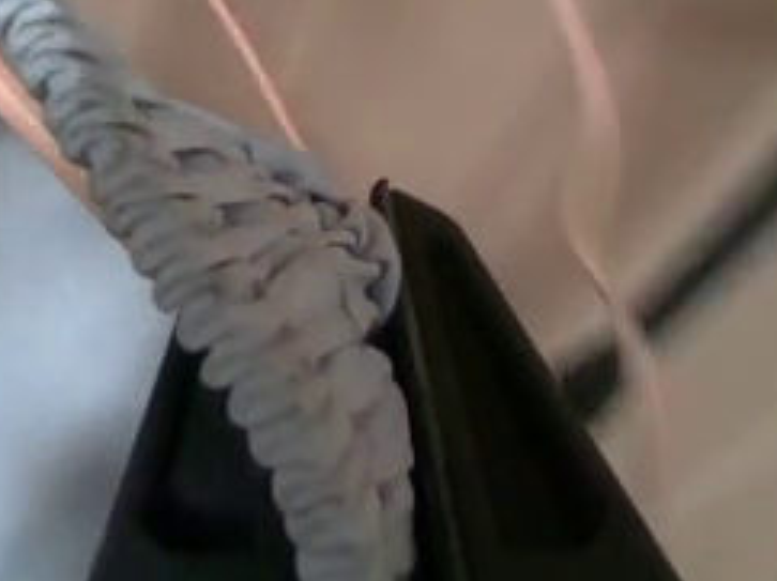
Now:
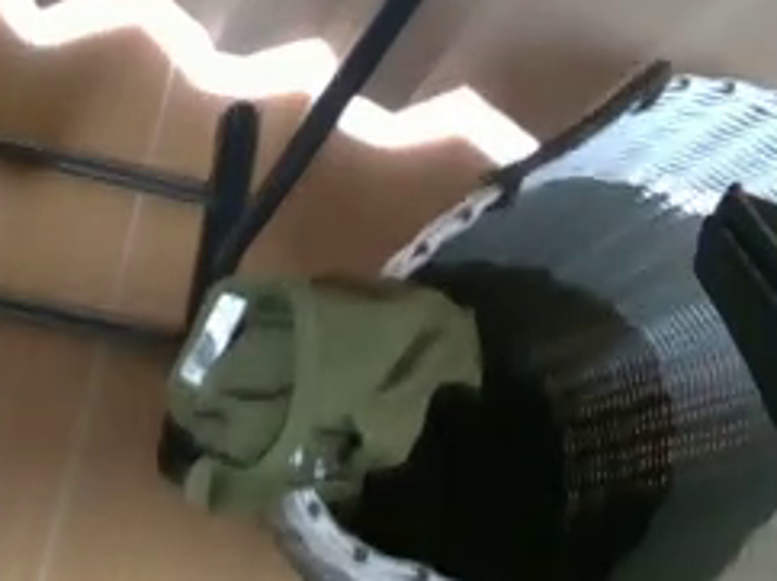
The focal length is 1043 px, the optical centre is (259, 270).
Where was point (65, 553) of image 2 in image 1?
out of view
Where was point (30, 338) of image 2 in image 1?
out of view
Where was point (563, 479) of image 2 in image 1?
out of view
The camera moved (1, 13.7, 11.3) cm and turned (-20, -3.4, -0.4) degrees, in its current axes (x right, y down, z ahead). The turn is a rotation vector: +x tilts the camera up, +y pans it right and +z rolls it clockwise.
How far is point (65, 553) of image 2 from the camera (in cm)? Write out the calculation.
Match in image 1: out of view, so can't triangulate
Depth ≈ 84.4 cm
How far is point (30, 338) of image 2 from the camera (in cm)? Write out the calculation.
Match in image 1: out of view, so can't triangulate
Depth ≈ 87.3 cm
